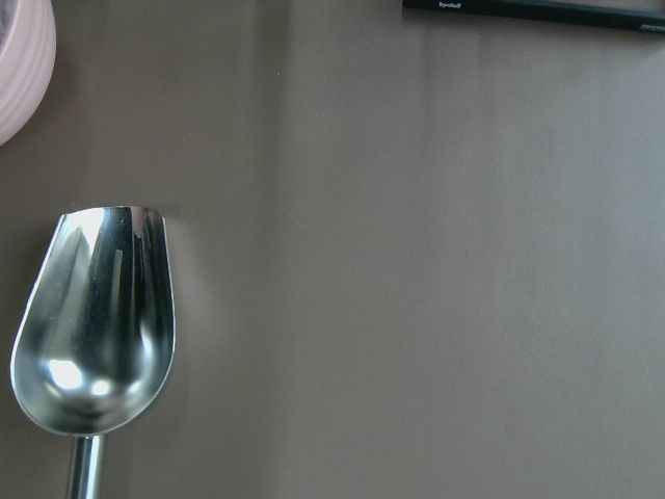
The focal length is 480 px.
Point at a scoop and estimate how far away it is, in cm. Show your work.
Position in the image: (94, 323)
Edges: (20, 325), (170, 373)
Apparent span = sqrt((170 - 20)**2 + (373 - 325)**2) = 157 px
Physical span ~ 9.5 cm
Distance = focal length * physical span / apparent span = 480 * 9.5 / 157 = 29.0 cm
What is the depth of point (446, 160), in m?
0.336
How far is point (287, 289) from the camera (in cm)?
32.7
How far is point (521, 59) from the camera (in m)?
0.344
